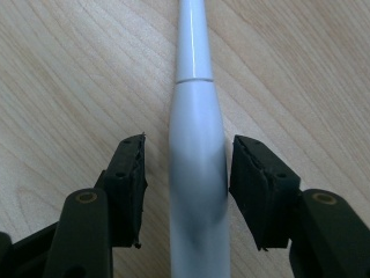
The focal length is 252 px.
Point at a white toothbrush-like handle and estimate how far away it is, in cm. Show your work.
Position in the image: (197, 174)
Edges: (169, 139), (224, 138)
Span in pixels = sqrt((224 - 169)^2 + (139 - 138)^2) = 55 px
Physical span ≈ 2.0 cm
Distance = focal length * physical span / span in pixels = 252 * 2.0 / 55 = 9.2 cm
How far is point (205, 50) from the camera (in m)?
0.09
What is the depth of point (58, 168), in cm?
11.6
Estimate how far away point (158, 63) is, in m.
0.12
